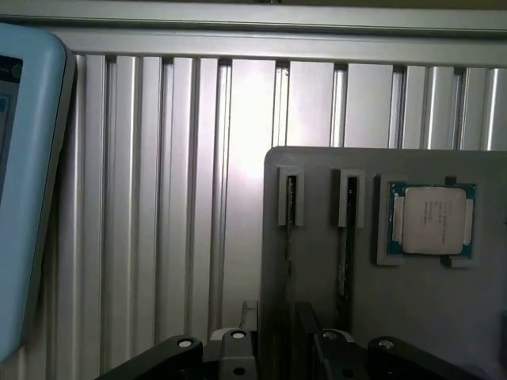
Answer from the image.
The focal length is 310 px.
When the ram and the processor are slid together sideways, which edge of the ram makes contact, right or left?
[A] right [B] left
[A] right
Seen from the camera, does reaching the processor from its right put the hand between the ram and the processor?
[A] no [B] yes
[A] no
